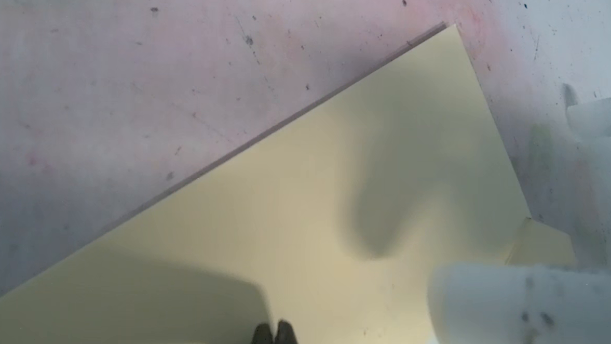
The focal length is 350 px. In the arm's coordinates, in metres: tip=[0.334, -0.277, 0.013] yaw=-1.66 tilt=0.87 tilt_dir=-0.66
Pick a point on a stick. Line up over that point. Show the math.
Stick: at (567, 324)
Spot straight below the gripper: (254, 332)
Error right in the image ≈ 0.037 m
Error up in the image ≈ 0.009 m
Image right, in the arm's axes = (cos(yaw), sin(yaw)) = (cos(-1.66), sin(-1.66)) = (-0.089, -0.996)
Image up, in the arm's axes = (-sin(yaw), cos(yaw)) = (0.996, -0.089)
Move = error right × image right + error up × image up = 0.037 × (-0.089, -0.996) + 0.009 × (0.996, -0.089) = (0.006, -0.038) m
Goal = tip + move = (0.334, -0.277) + (0.006, -0.038) = (0.340, -0.315) m
Length of the move = √(0.006² + (-0.038)²) = 0.038 m
Lined up before the move (within 0.02 m)? 0.038 ≥ 0.02, so no
